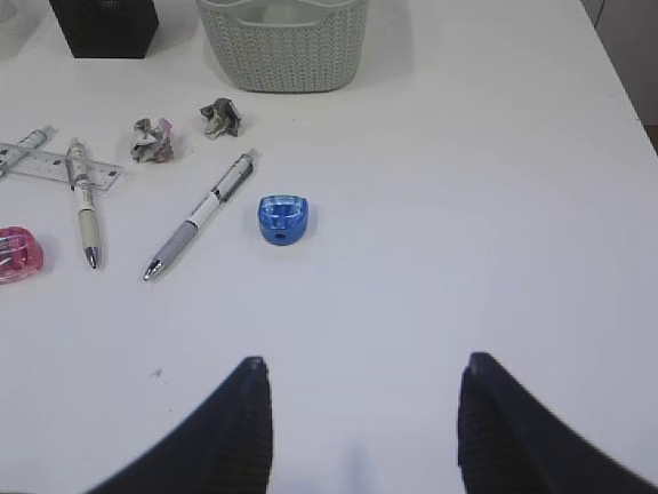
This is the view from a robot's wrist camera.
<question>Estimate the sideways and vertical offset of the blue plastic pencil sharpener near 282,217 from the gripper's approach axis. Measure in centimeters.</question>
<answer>left: 5.4 and down: 7.6</answer>
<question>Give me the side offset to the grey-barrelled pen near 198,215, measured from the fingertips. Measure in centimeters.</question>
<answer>left: 12.0</answer>
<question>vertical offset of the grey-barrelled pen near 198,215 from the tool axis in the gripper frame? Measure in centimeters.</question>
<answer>down: 7.9</answer>
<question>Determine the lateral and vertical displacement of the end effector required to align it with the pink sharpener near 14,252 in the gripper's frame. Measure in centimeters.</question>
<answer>left: 24.0 and down: 9.1</answer>
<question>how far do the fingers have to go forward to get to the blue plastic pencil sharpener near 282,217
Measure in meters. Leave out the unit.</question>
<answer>0.292</answer>
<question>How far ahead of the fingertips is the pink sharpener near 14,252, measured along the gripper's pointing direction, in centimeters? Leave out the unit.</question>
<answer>27.0</answer>
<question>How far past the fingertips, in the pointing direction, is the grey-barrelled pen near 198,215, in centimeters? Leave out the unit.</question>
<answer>30.7</answer>
